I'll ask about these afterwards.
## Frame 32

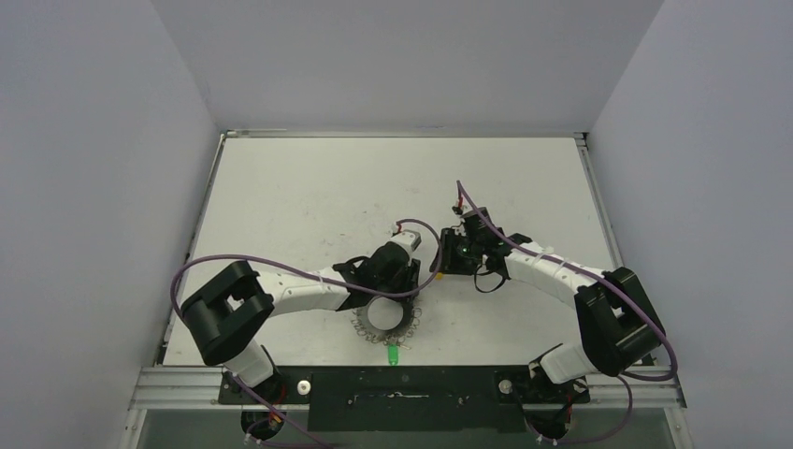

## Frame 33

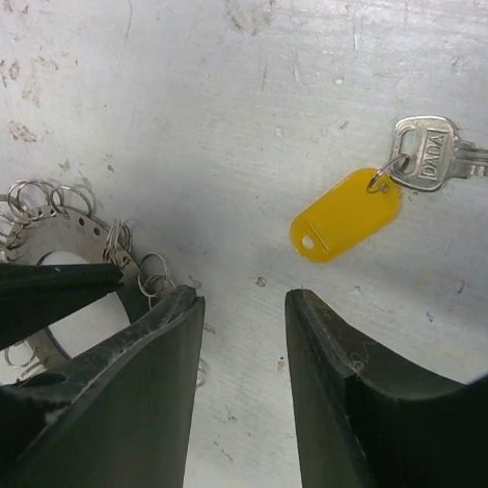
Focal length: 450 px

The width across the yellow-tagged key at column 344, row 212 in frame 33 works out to 2.2 centimetres.
